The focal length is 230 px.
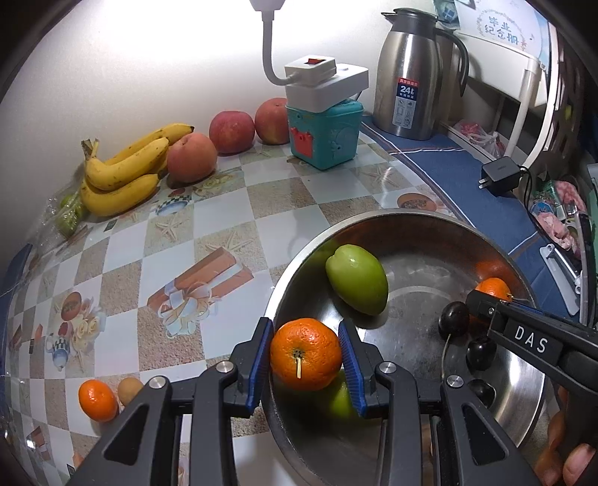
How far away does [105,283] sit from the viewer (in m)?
0.189

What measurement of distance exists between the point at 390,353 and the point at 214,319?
136 mm

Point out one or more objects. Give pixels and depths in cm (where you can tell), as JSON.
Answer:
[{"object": "teal box", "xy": [323, 137], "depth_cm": 23.8}, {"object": "small orange", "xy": [98, 400]}, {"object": "black charger", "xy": [499, 176]}, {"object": "steel bowl", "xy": [299, 262], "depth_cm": 15.7}, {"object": "brown fruit", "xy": [128, 391], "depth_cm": 11.2}, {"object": "steel thermos", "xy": [409, 75]}]

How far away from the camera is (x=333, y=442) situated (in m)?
0.111

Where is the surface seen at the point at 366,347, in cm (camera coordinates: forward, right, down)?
(9.2, 2.7, 3.6)

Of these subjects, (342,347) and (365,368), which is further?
(342,347)

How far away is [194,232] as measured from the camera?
22.2 cm

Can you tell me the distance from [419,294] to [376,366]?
119mm

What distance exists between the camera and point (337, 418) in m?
0.106

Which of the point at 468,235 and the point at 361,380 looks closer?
the point at 361,380

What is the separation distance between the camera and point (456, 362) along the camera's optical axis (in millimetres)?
138

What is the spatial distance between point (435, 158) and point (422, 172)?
7.2 centimetres

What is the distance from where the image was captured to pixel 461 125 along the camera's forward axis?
15.52 inches

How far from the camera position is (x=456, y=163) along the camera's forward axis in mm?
305

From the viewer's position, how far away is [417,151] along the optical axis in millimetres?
319

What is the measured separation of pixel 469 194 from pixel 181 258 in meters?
0.374

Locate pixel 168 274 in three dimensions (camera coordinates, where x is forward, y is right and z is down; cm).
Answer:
(19.4, -13.0, 1.1)
